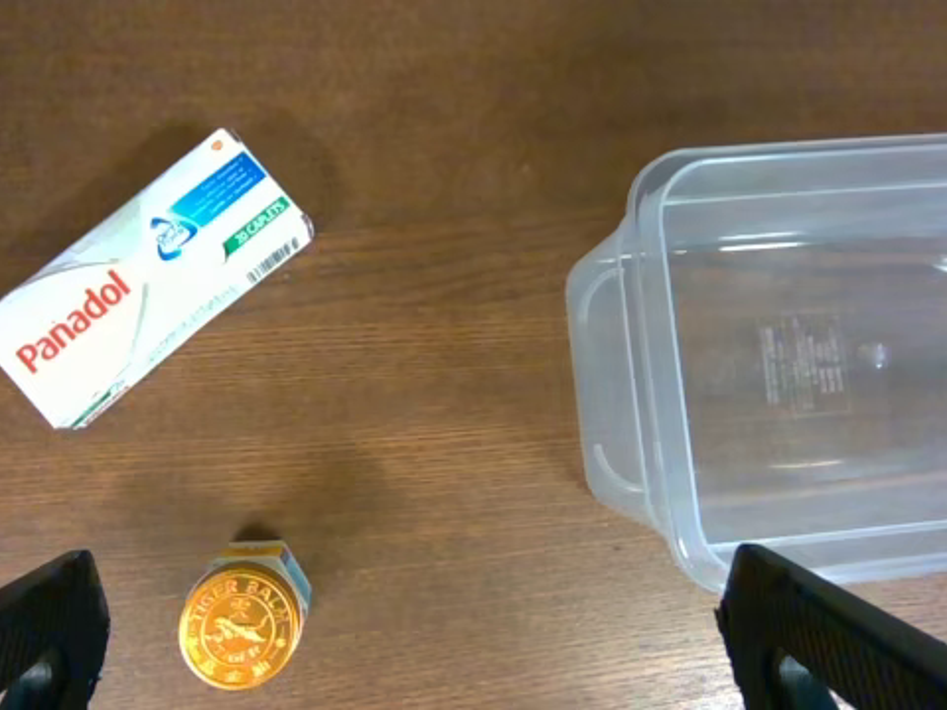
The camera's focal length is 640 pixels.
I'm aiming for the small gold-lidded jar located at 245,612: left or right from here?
Left, judging by the image.
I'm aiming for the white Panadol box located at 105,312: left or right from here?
Left, judging by the image.
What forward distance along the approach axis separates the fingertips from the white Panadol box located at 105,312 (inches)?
5.7 inches from the fingertips.
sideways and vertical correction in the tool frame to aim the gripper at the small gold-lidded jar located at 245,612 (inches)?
It's 2.2 inches left and 3.7 inches down in the gripper's frame.
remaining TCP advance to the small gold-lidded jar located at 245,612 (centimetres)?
8.0 centimetres.
